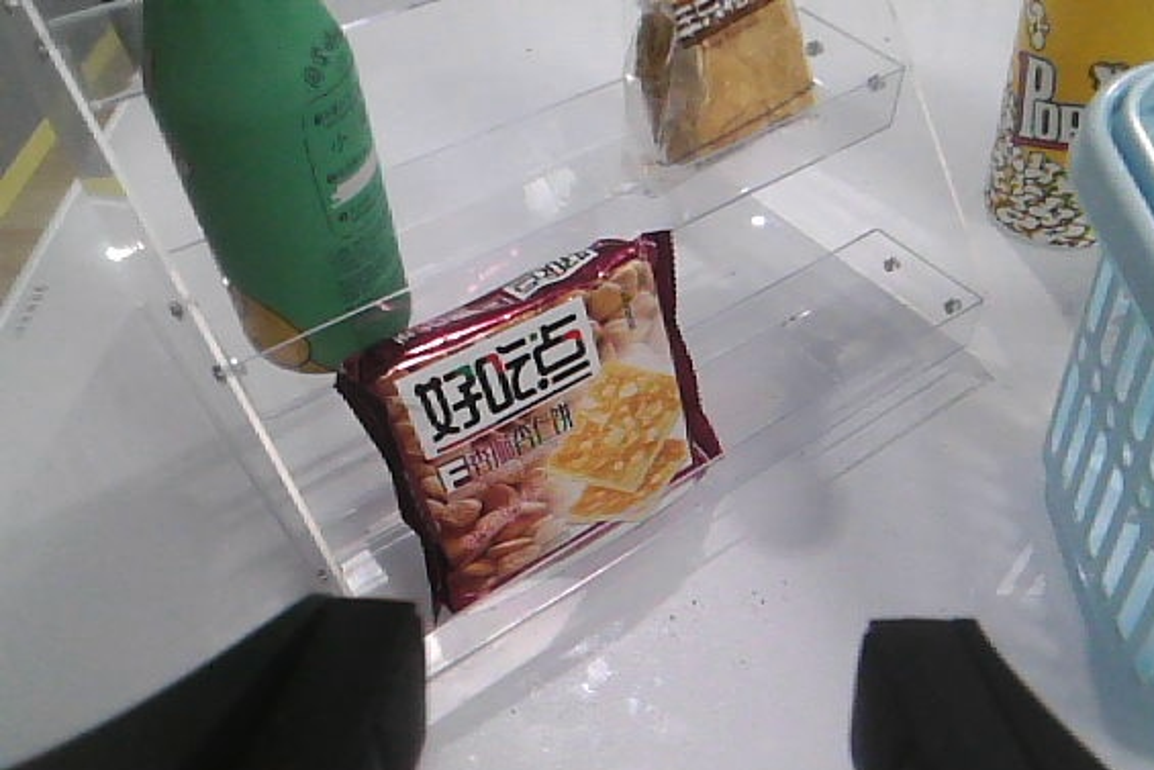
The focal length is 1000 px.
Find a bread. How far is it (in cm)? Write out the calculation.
Position in the image: (717, 72)
Endpoints: (642, 86), (805, 49)
Size in the image = √((805 - 642)² + (86 - 49)²) = 167 px
Actual size ≈ 7.7 cm
Depth = focal length · actual size / size in the image = 1000 · 7.7 / 167 = 46.1 cm
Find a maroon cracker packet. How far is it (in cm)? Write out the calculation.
Position in the image: (542, 421)
Endpoints: (395, 489), (684, 350)
Size in the image = √((684 - 395)² + (489 - 350)²) = 321 px
Actual size ≈ 13.5 cm
Depth = focal length · actual size / size in the image = 1000 · 13.5 / 321 = 42.1 cm
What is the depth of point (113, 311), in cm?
56.8
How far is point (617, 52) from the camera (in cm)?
75.8
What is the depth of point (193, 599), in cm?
44.3
